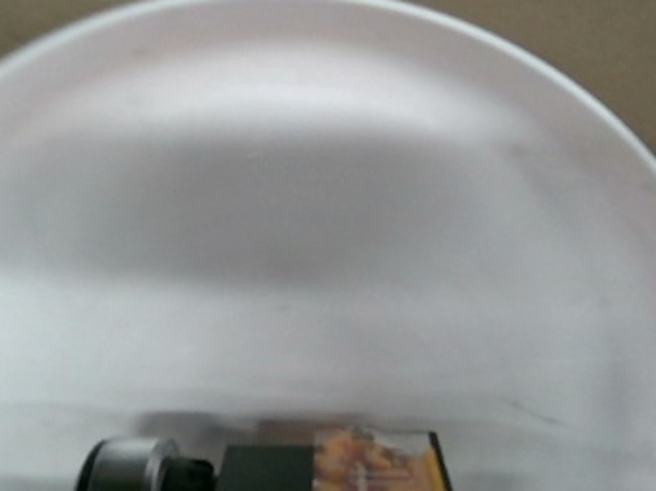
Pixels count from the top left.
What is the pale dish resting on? The pale dish is on a brown surface.
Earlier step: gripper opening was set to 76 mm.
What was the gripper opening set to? 76 mm
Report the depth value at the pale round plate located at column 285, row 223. 148mm.
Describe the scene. A pale, slightly shiny round dish fills most of the view, resting on a brown surface. At the bottom edge is a partly cut-off dark object with a rounded grey and black end and an orange and yellow patterned section. The picture is a little blurry.
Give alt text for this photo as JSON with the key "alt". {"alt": "A pale round plate on a brown surface, with a dark object with an orange and yellow patterned section at the bottom edge"}
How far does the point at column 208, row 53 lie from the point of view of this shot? 140mm.
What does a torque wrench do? It tightens a fastener to a chosen amount of torque.
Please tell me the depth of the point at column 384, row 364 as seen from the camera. 153mm.
